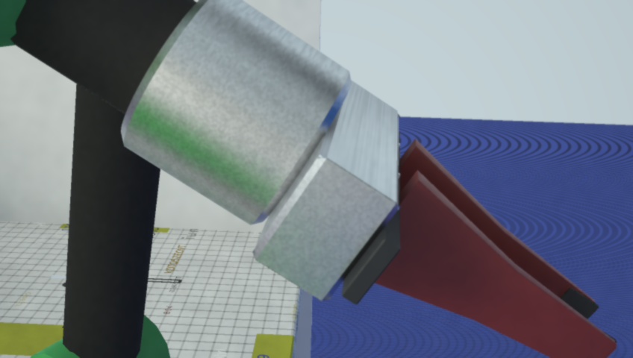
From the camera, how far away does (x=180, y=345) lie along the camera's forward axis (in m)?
0.725

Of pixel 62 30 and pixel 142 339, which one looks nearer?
pixel 62 30

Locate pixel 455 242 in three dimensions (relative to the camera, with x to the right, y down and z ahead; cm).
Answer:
(4.8, 2.2, 24.2)

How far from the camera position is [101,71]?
233mm

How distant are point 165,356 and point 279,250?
279mm

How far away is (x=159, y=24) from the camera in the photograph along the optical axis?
0.231 metres

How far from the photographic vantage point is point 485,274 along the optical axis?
24.6cm

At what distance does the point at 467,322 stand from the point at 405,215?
79.77 inches

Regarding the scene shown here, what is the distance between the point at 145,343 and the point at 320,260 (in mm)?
275

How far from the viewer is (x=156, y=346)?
0.457 meters

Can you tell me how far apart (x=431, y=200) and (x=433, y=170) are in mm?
37

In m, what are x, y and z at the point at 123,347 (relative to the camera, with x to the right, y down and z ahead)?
(-0.118, 0.103, 0.425)

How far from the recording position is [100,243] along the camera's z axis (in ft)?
1.265

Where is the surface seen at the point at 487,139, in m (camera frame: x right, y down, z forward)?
(1.029, -0.236, 4.187)

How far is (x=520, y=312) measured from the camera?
252 millimetres

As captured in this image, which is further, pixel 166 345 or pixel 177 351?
pixel 177 351

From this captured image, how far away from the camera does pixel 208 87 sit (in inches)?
8.72

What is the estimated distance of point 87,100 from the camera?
354mm

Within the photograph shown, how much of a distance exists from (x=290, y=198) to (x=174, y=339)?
56.9 cm

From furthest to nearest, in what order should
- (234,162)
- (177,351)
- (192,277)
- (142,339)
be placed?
(192,277)
(177,351)
(142,339)
(234,162)

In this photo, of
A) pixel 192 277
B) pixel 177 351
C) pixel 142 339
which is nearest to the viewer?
pixel 142 339

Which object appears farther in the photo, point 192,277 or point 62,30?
point 192,277

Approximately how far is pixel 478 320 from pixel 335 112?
0.093 metres
